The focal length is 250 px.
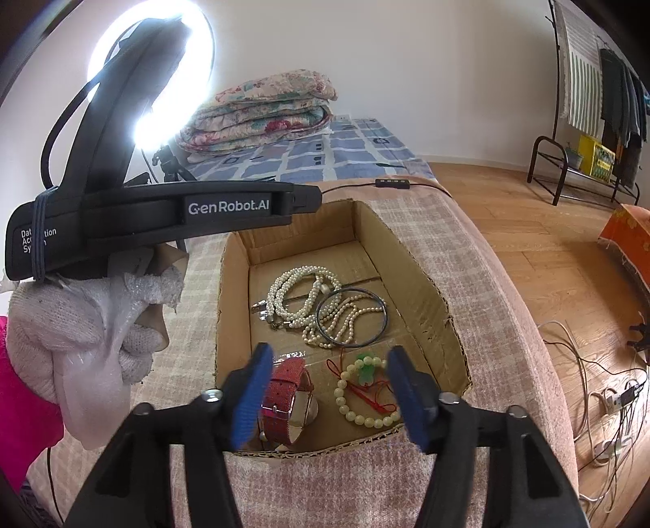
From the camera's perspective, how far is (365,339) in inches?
9.01

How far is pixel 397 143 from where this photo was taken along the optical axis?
0.783 metres

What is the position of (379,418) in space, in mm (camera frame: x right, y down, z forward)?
(41, 107, 171)

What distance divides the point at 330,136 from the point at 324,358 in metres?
0.985

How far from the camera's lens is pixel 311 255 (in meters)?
0.327

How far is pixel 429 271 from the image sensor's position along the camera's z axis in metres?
0.283

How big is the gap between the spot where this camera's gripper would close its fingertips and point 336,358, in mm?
93

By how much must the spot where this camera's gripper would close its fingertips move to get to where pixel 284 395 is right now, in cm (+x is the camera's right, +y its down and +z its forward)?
(-2.8, 3.3, 1.2)

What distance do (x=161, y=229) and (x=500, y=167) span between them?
81.44 inches

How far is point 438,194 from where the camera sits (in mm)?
431

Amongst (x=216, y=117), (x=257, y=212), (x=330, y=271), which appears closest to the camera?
(x=257, y=212)

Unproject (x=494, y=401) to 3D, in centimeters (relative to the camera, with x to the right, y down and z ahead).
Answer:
(14.6, 10.4, 16.5)

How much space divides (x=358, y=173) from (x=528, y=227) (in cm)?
91.1

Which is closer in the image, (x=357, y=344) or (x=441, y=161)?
(x=357, y=344)

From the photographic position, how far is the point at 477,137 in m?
1.275

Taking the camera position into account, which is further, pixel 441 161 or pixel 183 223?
pixel 441 161

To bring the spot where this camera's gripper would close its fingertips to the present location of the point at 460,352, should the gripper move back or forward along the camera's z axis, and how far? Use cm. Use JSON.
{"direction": "forward", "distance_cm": 1.9}

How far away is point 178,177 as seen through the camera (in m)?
0.351

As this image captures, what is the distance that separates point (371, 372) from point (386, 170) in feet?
1.734

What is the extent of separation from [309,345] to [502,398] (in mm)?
190

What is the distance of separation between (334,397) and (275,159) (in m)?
0.794

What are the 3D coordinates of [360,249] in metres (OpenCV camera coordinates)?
(0.043, -0.042, 0.319)

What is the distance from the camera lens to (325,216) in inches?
12.32

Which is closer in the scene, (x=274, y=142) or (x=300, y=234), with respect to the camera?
(x=300, y=234)

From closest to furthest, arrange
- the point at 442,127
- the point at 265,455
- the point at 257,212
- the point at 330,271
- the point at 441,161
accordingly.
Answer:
the point at 257,212 → the point at 265,455 → the point at 330,271 → the point at 442,127 → the point at 441,161

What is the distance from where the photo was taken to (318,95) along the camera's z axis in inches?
31.49

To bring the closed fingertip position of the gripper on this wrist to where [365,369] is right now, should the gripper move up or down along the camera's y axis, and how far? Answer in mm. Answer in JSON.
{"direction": "down", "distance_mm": 36}
